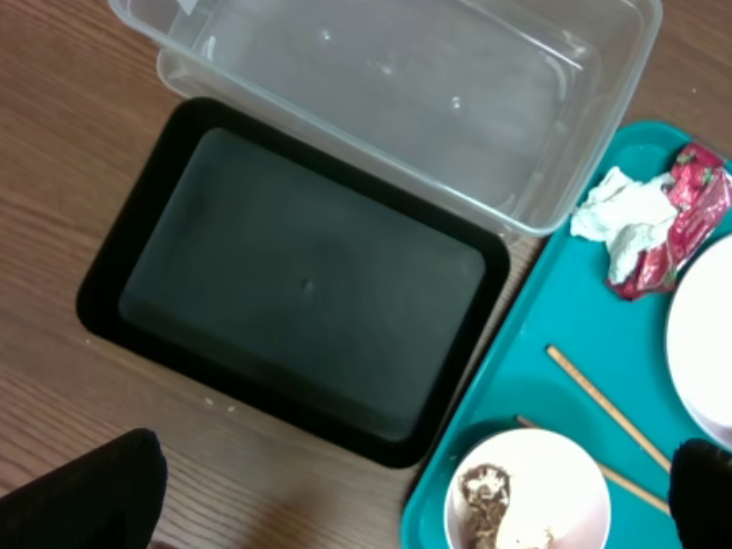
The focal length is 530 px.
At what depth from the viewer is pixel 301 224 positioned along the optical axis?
423 mm

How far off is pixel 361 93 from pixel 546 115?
0.153m

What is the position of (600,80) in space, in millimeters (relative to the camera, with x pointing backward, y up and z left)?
(-397, 152, -183)

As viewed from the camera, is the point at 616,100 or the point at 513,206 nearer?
the point at 616,100

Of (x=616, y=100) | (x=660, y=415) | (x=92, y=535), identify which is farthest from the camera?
(x=660, y=415)

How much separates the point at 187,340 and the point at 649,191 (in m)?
0.372

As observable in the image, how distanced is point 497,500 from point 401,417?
0.094 meters

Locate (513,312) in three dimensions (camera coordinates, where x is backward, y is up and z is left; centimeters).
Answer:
(-40.7, -3.0, -11.6)

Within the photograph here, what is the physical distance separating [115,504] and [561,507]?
1.260 feet

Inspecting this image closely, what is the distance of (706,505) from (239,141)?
1.328 ft

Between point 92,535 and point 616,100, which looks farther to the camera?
point 616,100

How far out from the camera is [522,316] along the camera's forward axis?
413 mm

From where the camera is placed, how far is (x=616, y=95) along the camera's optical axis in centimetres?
32.8

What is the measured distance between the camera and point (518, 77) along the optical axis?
16.83 inches

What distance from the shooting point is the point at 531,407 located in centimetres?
41.3

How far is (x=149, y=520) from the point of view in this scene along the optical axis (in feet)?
0.315

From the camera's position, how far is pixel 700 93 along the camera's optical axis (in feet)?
1.403

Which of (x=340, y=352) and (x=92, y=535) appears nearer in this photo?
(x=92, y=535)

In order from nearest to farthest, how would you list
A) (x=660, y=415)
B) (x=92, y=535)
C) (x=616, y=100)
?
1. (x=92, y=535)
2. (x=616, y=100)
3. (x=660, y=415)

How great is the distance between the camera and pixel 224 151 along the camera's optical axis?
0.427m

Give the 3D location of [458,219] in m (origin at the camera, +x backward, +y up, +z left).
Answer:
(-0.412, 0.043, -0.073)

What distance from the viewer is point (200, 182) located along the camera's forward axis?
0.426 meters

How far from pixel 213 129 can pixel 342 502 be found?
30.5 centimetres
